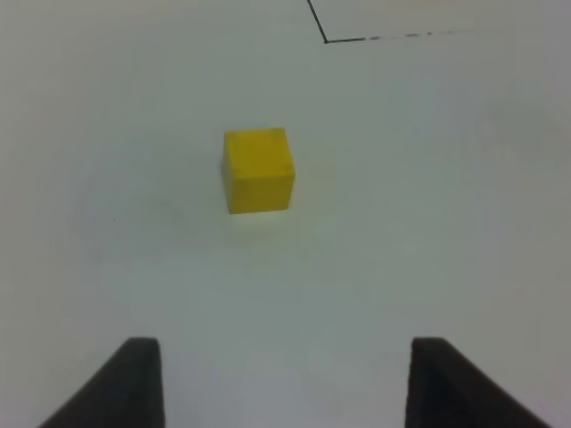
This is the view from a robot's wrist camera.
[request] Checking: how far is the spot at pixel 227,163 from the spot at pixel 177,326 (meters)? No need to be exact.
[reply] Somewhere around 0.10 m.
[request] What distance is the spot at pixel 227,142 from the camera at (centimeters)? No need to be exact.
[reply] 39 cm from the camera.
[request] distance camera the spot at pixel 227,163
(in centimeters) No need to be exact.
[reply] 39 cm.
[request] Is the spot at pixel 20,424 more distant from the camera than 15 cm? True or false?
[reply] True.
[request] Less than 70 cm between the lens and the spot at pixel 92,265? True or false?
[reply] True.
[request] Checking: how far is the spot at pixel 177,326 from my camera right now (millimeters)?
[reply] The camera is 363 mm from the spot at pixel 177,326.
